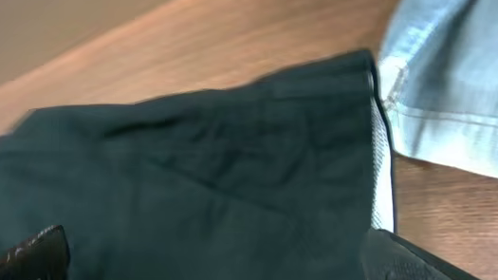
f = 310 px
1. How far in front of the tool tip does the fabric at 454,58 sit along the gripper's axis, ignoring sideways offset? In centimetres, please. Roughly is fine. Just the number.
13
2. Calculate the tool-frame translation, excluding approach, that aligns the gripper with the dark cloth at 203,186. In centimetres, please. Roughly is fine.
left: 2 and down: 7
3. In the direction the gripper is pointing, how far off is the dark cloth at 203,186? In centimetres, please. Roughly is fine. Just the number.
12
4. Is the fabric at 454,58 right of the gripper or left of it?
right
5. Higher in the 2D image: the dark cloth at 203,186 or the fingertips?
the dark cloth at 203,186
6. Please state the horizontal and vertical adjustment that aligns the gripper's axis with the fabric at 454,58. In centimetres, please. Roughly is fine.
right: 15 and up: 3
